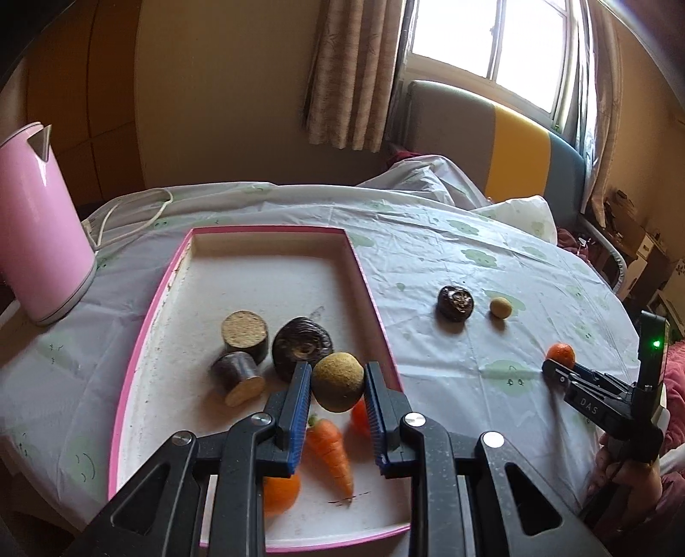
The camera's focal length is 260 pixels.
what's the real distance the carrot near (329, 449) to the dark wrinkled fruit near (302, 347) 7.4 cm
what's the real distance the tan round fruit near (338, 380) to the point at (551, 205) 151.3 cm
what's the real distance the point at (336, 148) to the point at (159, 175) 107.3 cm
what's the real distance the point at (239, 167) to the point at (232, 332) 129.9 cm
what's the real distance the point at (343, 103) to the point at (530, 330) 98.4 cm
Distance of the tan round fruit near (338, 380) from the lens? 10.8 cm
